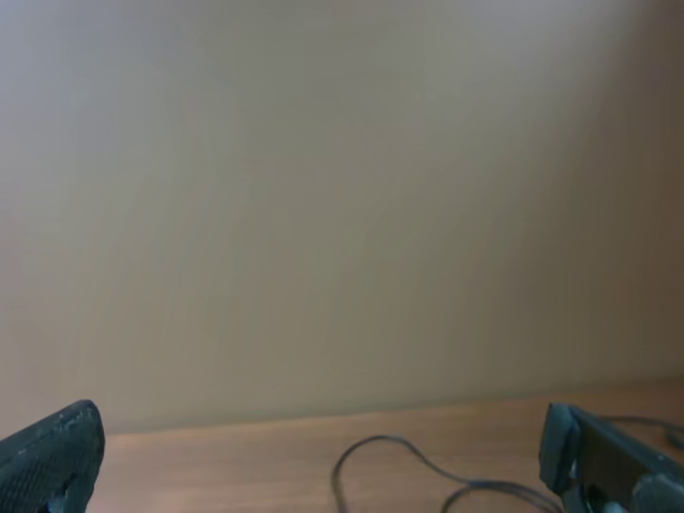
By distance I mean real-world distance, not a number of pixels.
The distance separating the spot at pixel (121,396) and the spot at pixel (34,91) is roughly 44.9 cm.
As for the spot at pixel (426,23) and the spot at pixel (294,307), the farther away is the spot at pixel (294,307).
The camera depth at the spot at pixel (188,466) is 59.1 cm.
Relative to the camera, the spot at pixel (282,127) sits at a depth of 59.8 cm.
Out of the spot at pixel (34,91) and the spot at pixel (121,396), closest to the camera is the spot at pixel (34,91).
Looking through the camera, the spot at pixel (91,174) is about 62.0 cm away.
